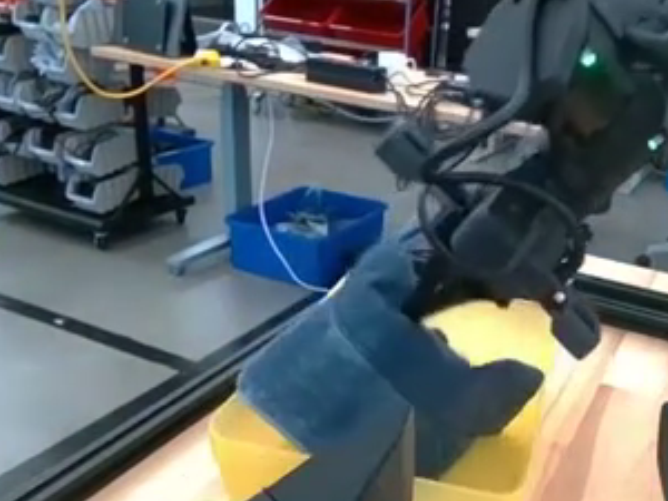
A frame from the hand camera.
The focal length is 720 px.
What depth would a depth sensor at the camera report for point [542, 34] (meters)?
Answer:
About 0.34 m
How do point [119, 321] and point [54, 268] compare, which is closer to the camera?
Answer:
Point [119, 321]
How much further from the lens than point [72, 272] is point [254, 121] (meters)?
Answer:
About 0.46 m
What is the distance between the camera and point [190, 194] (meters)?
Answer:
About 3.59 m
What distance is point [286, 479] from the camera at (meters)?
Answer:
About 0.08 m
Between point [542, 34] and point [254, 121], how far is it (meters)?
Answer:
About 3.12 m
